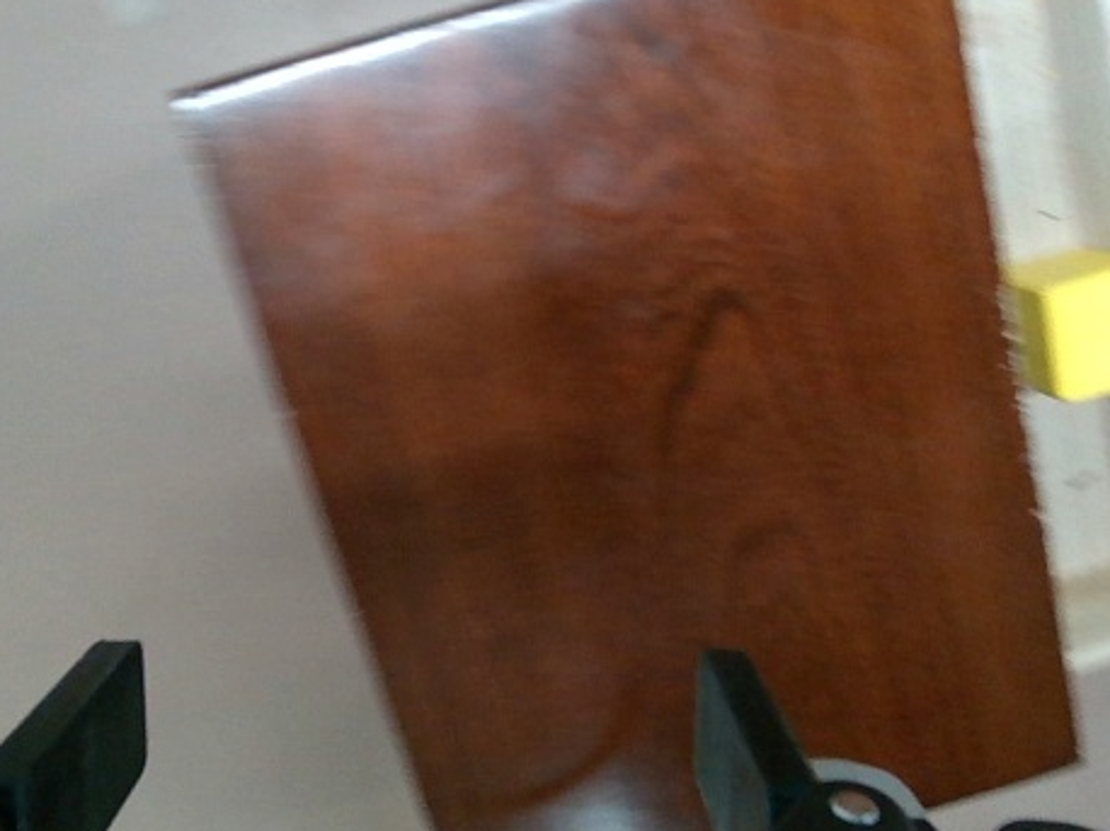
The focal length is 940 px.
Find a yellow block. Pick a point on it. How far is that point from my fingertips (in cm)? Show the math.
Where the fingertips would meet: at (423, 668), depth: about 16.4 cm
Yellow block: at (1096, 328), depth: about 38.9 cm
Forward = object depth - fingertip depth = 38.9 - 16.4 = 22.5 cm
Right of the fingertips: about 26.7 cm
Down from the fingertips: about -5.6 cm
Total distance = sqrt(forward^2 + right^2 + down^2) = sqrt(22.5^2 + 26.7^2 + (-5.6)^2) = 35.4 cm
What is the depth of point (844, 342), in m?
0.333
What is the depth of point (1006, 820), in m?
0.615
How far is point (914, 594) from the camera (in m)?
0.354
